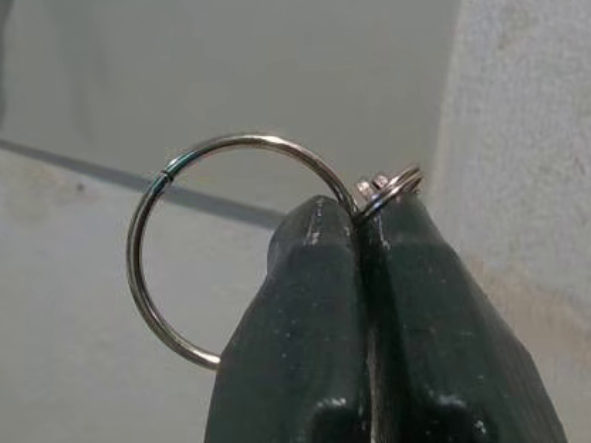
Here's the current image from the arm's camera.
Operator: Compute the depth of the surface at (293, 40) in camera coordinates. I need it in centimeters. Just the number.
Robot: 23.9
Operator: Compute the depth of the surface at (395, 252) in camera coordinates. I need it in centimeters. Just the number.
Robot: 7.6
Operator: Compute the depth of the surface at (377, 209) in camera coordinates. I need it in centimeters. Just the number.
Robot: 9.2
